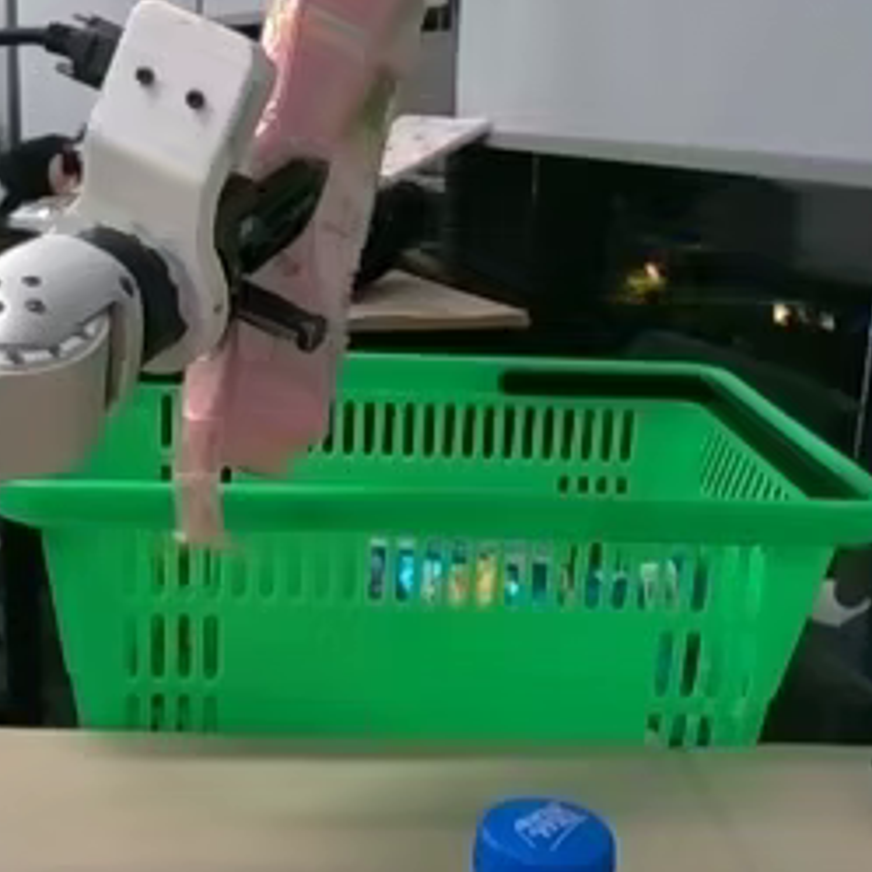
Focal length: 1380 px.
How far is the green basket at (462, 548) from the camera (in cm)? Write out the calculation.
Actual span: about 34.5 cm
Opposite edges: (46, 536), (826, 559)
Span in the image = sqrt((826 - 46)^2 + (559 - 536)^2) = 780 px
Distance from the camera = focal length * actual span / span in the image = 1380 * 34.5 / 780 = 61.0 cm
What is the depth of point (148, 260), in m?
0.428
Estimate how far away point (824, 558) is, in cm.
59.6
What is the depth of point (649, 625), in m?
0.612
